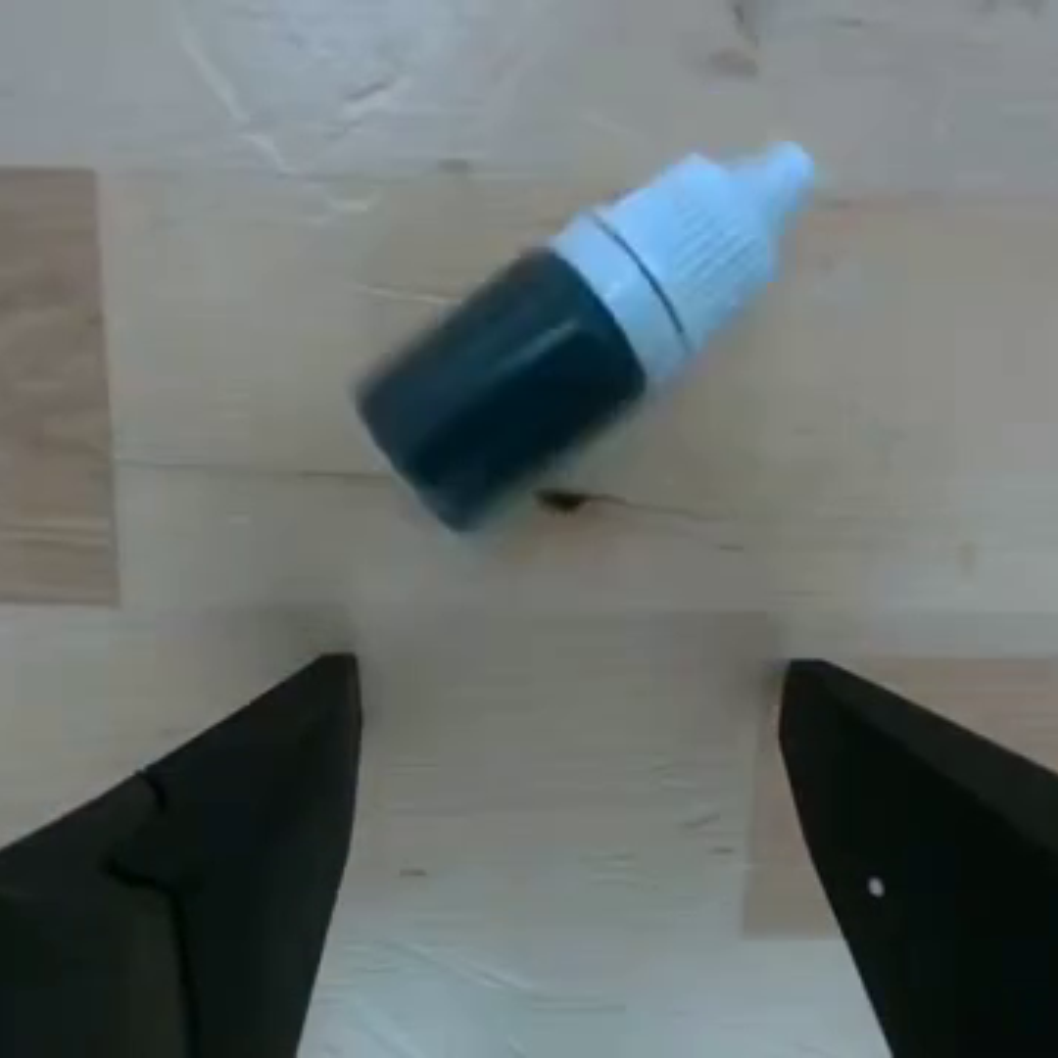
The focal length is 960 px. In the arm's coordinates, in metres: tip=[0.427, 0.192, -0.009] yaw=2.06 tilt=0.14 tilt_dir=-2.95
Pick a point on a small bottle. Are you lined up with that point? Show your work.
Small bottle: at (586, 324)
Spot straight below the gripper: (578, 689)
Offset right in the image ≈ -0.002 m
Offset up in the image ≈ 0.042 m
Image right, in the arm's axes = (cos(yaw), sin(yaw)) = (cos(2.06), sin(2.06)) = (-0.470, 0.883)
Image up, in the arm's axes = (-sin(yaw), cos(yaw)) = (-0.883, -0.470)
Move = offset right × image right + offset up × image up = -0.002 × (-0.470, 0.883) + 0.042 × (-0.883, -0.470) = (-0.036, -0.022) m
New position = tip + move = (0.427, 0.192) + (-0.036, -0.022) = (0.391, 0.170) m
Length of the move = √((-0.036)² + (-0.022)²) = 0.042 m
Lined up (within 0.02 m)? 0.042 ≥ 0.02, so no
